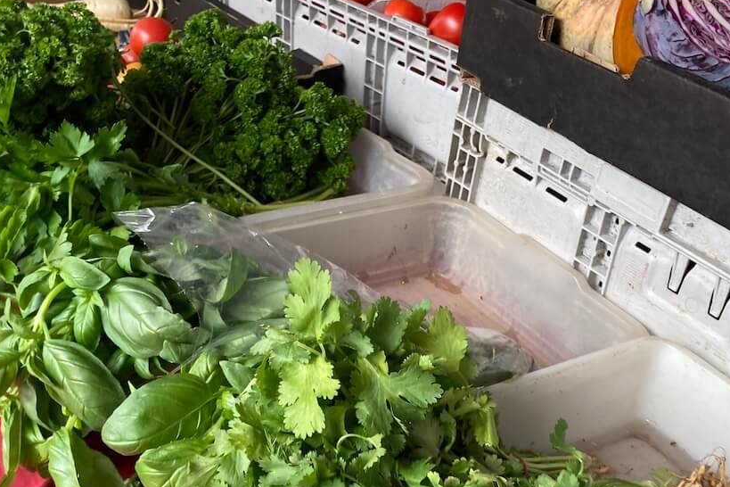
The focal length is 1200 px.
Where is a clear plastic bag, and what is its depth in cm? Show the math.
Location: (220, 280)
Edge pixels: (117, 215), (531, 369)
Apparent size = √((531 − 117)² + (369 − 215)²) = 442 px
Physical size ≈ 37.8 cm
Depth = focal length × physical size ÷ apparent size = 1200 × 37.8 ÷ 442 = 102.6 cm
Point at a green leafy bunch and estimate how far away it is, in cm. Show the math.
Location: (239, 116)
Edge pixels: (132, 70), (351, 170)
Apparent size = √((351 − 132)² + (170 − 70)²) = 241 px
Physical size ≈ 24.8 cm
Depth = focal length × physical size ÷ apparent size = 1200 × 24.8 ÷ 241 = 123.5 cm
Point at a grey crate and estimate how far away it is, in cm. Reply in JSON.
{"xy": [359, 43], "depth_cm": 138.1}
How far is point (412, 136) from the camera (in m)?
1.352
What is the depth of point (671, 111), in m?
0.992
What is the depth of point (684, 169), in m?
0.996
